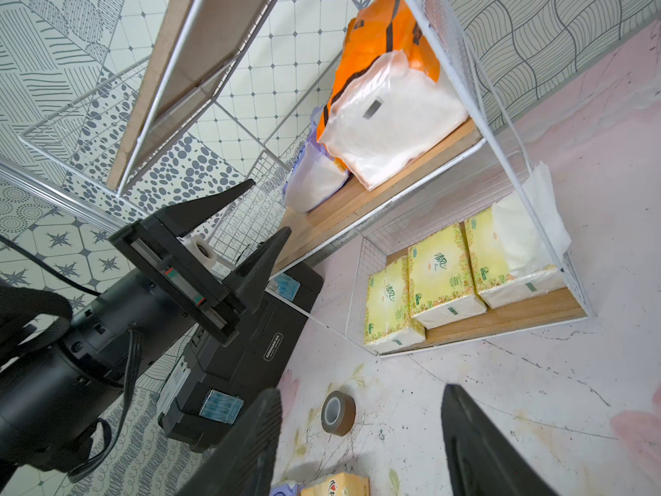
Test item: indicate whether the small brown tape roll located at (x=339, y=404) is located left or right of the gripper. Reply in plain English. In this image, the small brown tape roll located at (x=339, y=404) sits on the gripper's left.
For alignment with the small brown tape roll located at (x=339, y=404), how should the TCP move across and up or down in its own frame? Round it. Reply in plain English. The alignment correction needed for the small brown tape roll located at (x=339, y=404) in the end effector's frame is 3 cm left and 33 cm down.
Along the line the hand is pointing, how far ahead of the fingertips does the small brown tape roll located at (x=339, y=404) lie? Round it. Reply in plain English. In the gripper's forward direction, the gap from the tips to the small brown tape roll located at (x=339, y=404) measures 23 cm.
